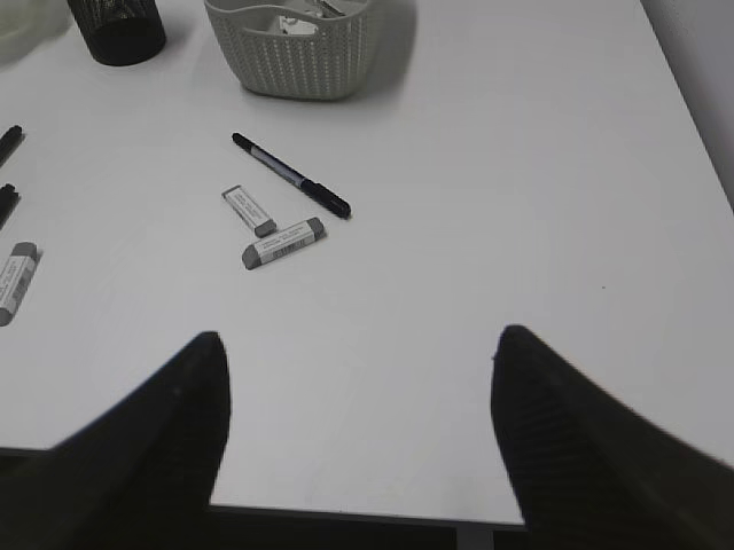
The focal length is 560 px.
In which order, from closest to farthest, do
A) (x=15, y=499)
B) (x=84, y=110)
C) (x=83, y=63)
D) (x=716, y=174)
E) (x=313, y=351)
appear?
(x=15, y=499) < (x=313, y=351) < (x=716, y=174) < (x=84, y=110) < (x=83, y=63)

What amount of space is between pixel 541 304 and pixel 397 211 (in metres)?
0.13

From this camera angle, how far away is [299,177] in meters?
0.46

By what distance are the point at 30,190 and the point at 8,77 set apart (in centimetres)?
17.4

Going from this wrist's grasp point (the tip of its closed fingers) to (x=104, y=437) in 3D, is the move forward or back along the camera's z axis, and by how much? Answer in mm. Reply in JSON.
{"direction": "back", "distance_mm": 41}

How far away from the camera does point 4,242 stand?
437 mm

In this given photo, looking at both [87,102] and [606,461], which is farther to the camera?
[87,102]

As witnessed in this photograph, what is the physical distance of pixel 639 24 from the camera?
59.5 centimetres

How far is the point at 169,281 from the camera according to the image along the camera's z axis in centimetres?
41.1

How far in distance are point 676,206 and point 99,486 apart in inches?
18.44

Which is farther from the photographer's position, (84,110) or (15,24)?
(15,24)

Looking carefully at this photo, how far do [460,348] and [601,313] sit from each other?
102mm

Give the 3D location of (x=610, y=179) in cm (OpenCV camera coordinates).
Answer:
(19.7, -6.1, 46.3)

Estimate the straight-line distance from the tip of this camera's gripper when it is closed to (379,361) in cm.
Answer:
25.2

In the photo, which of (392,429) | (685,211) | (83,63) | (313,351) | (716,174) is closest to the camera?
(392,429)

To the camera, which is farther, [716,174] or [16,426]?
[716,174]

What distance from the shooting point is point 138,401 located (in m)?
0.09

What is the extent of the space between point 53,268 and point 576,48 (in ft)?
1.70

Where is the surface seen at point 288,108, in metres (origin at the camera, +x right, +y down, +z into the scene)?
(-0.076, -0.136, 0.527)

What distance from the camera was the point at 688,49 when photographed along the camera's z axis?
0.55 m

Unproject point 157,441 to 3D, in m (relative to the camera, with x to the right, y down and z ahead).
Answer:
(-0.031, 0.028, 0.083)

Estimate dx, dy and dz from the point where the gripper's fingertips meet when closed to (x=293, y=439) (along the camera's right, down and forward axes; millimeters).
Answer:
(-45, 86, 219)

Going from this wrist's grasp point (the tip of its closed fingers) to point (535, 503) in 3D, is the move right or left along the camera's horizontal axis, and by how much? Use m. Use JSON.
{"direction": "right", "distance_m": 0.030}

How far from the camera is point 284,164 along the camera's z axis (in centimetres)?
47.0

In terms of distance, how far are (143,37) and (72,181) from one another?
0.595 feet

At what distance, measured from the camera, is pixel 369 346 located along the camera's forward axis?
376mm

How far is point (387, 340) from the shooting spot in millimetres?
378
